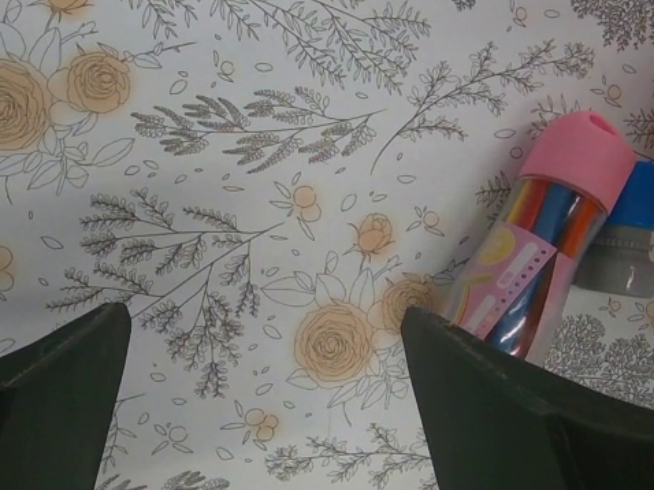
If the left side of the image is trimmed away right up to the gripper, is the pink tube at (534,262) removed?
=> No
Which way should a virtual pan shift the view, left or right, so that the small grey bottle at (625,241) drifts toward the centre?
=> Right
